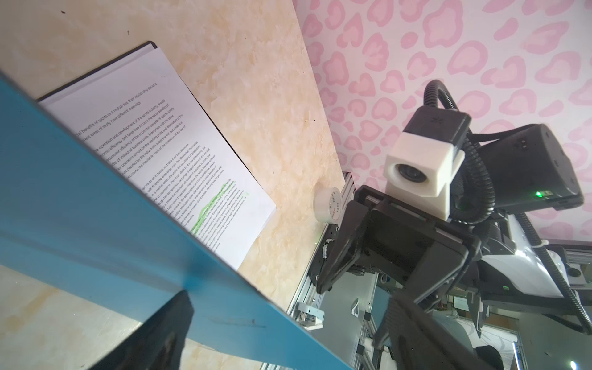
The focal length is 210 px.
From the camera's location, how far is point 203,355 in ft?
1.028

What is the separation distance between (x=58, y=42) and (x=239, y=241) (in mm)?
315

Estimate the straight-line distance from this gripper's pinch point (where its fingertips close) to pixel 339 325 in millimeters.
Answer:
716

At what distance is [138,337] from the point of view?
0.067 meters

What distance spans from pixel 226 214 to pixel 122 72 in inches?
8.73

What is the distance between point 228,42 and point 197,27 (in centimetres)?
5.8

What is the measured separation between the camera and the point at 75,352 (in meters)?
0.205

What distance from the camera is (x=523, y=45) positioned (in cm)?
44.2

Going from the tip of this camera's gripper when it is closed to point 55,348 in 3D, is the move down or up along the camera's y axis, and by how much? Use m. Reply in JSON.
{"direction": "down", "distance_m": 0.095}

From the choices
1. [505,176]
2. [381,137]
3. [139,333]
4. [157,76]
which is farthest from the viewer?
[381,137]

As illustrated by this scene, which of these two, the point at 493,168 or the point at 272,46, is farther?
the point at 272,46

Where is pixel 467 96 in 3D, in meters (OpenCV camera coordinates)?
(0.459, -0.213, 0.530)

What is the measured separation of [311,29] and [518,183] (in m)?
0.617

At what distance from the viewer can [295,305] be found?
0.501 meters

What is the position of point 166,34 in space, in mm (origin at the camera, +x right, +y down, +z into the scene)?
(-169, -194, 287)

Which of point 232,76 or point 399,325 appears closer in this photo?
point 399,325

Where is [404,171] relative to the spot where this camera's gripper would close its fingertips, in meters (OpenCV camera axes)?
(0.082, -0.060, 0.050)

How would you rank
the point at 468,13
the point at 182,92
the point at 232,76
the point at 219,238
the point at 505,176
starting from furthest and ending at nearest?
the point at 468,13
the point at 232,76
the point at 219,238
the point at 182,92
the point at 505,176

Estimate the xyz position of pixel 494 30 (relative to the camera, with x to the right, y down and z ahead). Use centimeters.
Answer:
(44.5, -31.2, 44.9)

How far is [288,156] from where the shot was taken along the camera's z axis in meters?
0.499

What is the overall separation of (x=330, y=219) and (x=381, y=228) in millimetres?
389

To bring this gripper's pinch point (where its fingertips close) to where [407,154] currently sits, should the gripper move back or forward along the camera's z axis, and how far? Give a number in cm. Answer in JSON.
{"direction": "forward", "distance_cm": 3.7}

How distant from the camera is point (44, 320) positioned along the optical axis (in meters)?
0.191

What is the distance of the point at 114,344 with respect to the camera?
229mm

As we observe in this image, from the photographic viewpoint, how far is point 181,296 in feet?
0.289

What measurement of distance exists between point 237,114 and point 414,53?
1.585ft

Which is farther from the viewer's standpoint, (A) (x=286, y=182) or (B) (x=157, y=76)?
(A) (x=286, y=182)
